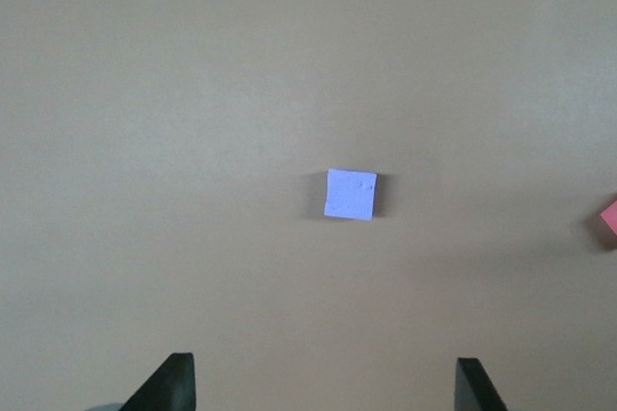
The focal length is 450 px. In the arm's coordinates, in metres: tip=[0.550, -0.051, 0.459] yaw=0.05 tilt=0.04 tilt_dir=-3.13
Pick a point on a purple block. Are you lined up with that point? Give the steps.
Purple block: at (351, 189)
Going straight down, the gripper lands at: (359, 227)
Offset right in the picture ≈ -0.007 m
Offset up in the picture ≈ 0.056 m
Picture right, in the arm's axes = (cos(yaw), sin(yaw)) = (cos(0.05), sin(0.05)) = (0.999, 0.050)
Picture up, in the arm's axes = (-sin(yaw), cos(yaw)) = (-0.050, 0.999)
Move = offset right × picture right + offset up × picture up = -0.007 × (0.999, 0.050) + 0.056 × (-0.050, 0.999) = (-0.010, 0.056) m
New position = tip + move = (0.550, -0.051) + (-0.010, 0.056) = (0.540, 0.005) m
Distance to move = √((-0.010)² + 0.056²) = 0.057 m
Lined up (within 0.02 m)? 0.057 ≥ 0.02, so no
